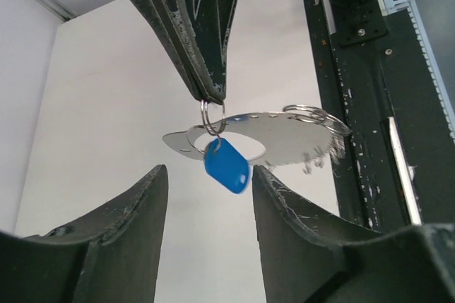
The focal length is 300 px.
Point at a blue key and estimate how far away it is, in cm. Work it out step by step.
Position in the image: (227, 164)
Opposite edges: (207, 147), (246, 185)
Span in the image = √((246 - 207)² + (185 - 147)²) = 54 px
Actual span ≈ 3.0 cm
Depth = focal length · actual span / span in the image = 300 · 3.0 / 54 = 16.7 cm
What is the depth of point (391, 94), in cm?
44.0
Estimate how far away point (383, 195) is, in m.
0.41
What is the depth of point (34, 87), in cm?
82.0
